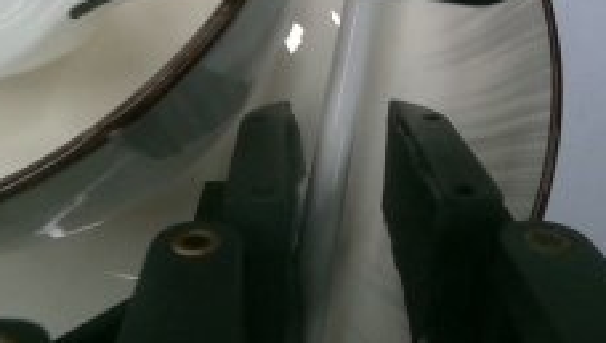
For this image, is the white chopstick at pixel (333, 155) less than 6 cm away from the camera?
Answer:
no
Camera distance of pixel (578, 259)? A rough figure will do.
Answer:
7 cm
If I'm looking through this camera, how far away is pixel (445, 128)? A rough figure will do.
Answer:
9 cm
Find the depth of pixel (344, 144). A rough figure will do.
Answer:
11 cm
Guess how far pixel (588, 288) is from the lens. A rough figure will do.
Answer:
6 cm
